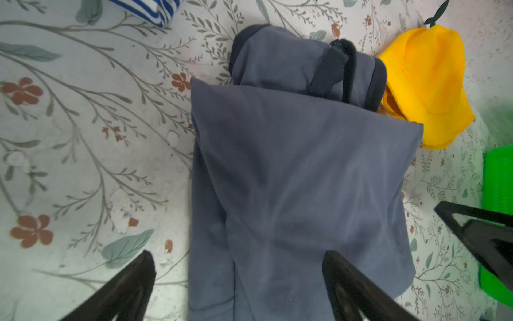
A vertical line starts at the photo's centre and slides sideways. To reach a side edge without ever crossing the floral table cover at pixel (97, 133), which way should it slide, left or right? Answer in JSON. Answer: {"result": "right"}
If you were aiming the camera, would you swing it left or right to put the yellow hat dead centre? Answer in JSON. Answer: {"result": "right"}
